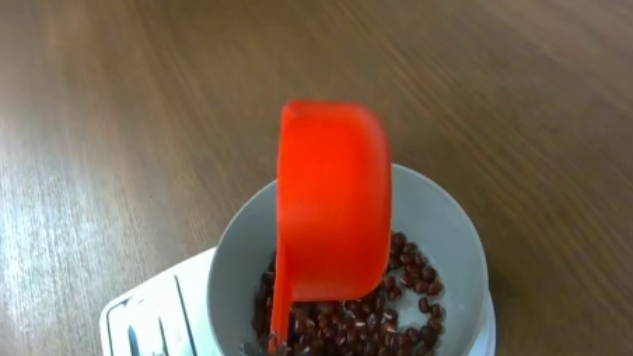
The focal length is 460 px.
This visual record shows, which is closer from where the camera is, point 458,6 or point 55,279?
point 55,279

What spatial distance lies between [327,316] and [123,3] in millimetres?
481

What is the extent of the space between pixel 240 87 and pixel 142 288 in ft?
0.654

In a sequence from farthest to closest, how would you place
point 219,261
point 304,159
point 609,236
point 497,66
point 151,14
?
point 151,14
point 497,66
point 609,236
point 219,261
point 304,159

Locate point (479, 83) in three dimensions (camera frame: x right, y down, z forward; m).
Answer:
(0.123, -0.071, 0.356)

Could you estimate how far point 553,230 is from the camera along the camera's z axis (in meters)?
0.279

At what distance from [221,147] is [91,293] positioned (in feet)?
0.487

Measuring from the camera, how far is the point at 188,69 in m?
0.439

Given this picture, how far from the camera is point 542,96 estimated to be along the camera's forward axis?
0.339 meters

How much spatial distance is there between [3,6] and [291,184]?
69.4 centimetres

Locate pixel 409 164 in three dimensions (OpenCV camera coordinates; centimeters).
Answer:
(6.5, -0.9, 32.6)

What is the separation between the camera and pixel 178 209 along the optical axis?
342 millimetres

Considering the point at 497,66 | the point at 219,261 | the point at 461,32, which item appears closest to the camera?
the point at 219,261

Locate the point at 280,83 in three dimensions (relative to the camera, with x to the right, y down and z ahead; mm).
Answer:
(-32, -82, 400)

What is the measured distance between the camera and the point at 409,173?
0.216 metres

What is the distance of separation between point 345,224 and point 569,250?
21.8cm

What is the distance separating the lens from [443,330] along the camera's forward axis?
0.215m

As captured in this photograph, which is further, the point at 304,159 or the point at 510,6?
the point at 510,6

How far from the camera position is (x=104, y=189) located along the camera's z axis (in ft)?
1.213

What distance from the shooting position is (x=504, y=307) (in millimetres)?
259

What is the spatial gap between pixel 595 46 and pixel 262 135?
25.9 cm

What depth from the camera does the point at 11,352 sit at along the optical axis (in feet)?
0.986
